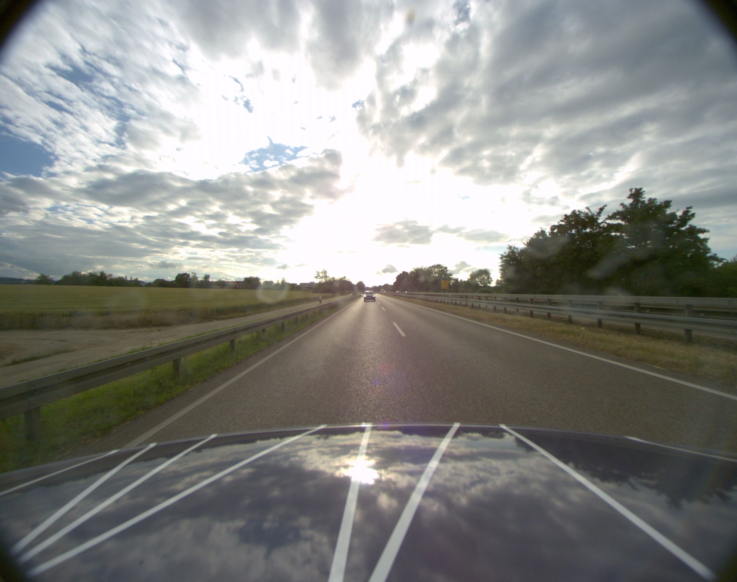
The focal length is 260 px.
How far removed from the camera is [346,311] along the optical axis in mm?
22097

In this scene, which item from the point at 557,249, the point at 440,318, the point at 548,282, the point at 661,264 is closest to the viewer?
the point at 440,318

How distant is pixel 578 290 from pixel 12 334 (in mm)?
41543

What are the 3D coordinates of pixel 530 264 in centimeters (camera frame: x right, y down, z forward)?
(1932, -359, 3112)

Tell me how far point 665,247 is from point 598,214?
1021 cm

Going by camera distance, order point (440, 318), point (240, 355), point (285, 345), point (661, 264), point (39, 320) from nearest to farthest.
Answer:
1. point (240, 355)
2. point (285, 345)
3. point (440, 318)
4. point (39, 320)
5. point (661, 264)

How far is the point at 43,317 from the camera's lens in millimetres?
16192

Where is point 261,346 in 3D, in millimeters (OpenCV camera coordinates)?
(-3432, 1674, 8209)

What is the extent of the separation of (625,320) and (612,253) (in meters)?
19.4

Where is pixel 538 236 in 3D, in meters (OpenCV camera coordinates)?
(20.04, -6.81, 30.72)

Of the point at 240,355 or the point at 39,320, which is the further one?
the point at 39,320

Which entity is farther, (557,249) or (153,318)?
(557,249)

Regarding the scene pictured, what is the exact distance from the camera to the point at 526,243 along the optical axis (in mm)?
34053

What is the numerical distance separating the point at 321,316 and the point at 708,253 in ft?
82.8

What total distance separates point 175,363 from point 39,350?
12221mm

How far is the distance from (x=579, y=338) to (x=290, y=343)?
904cm

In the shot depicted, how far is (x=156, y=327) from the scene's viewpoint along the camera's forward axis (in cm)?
1687

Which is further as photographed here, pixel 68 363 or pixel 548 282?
pixel 548 282

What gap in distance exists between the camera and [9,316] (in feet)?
51.2

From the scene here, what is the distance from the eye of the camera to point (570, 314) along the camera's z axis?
34.0 feet

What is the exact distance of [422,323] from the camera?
12449mm

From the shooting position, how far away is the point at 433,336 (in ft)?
29.6

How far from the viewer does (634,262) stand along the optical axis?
19.1m
